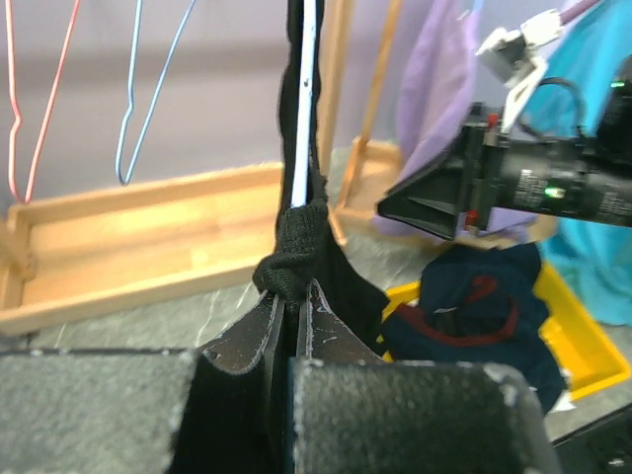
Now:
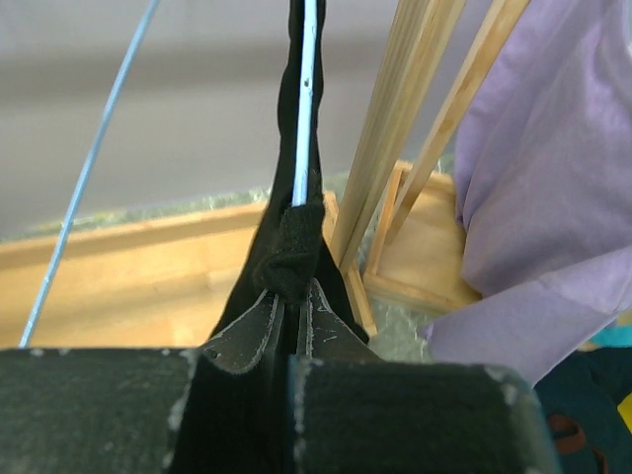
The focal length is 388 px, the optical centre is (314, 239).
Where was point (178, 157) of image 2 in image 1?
[193, 133]
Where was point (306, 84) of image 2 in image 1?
moved
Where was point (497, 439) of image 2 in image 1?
on the gripper
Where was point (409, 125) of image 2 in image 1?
[345, 59]
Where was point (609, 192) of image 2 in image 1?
[458, 81]
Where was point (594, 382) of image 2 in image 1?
[508, 263]
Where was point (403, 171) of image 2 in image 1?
[361, 143]
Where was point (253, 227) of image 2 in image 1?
[250, 187]
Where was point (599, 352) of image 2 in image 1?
[513, 248]
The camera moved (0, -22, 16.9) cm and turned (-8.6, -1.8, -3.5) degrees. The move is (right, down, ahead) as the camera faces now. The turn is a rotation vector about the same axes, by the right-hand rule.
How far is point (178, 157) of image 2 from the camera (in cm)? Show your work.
Same point in image 1: (193, 133)
Lens distortion: small
With the camera's turn undone = (193, 133) rotated by (8.6, 1.8, 3.5) degrees = (209, 61)
Disparity in y = 61 - 157 = -96 px
Pixels from centre = 61 - 239 = -178 px
Depth = (focal length * move down - pixels from centre * move ahead) / disparity = (388 * (-22) - (-178) * 16.9) / (-96) = (-8536 - (-3008.2)) / (-96) = -5527.8 / (-96) = 57.6 cm
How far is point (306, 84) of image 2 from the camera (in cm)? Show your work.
Same point in image 1: it moved, so can't triangulate
Depth ~ 13.1 cm
